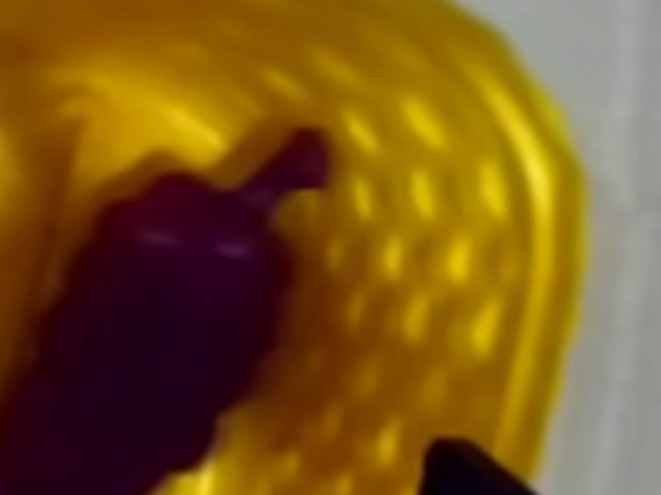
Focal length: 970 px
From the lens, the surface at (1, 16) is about 20.5 centimetres away.
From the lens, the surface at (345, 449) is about 23.2 centimetres away.
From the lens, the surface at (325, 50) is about 20.8 centimetres away.
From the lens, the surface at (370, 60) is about 20.1 centimetres away.
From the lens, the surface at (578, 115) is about 29.7 centimetres away.
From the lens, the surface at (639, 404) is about 31.2 centimetres away.
